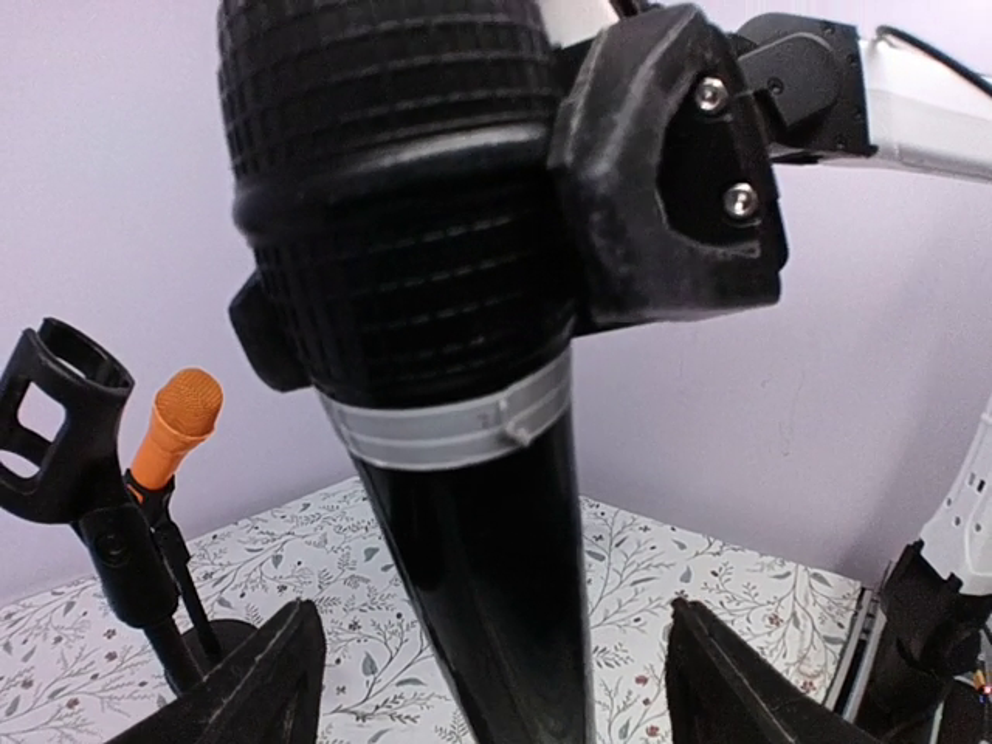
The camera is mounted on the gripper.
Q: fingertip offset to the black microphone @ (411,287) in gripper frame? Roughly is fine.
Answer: It's 1 centimetre left, 7 centimetres up and 1 centimetre back.
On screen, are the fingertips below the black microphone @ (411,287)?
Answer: Yes.
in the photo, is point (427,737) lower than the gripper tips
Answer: Yes.
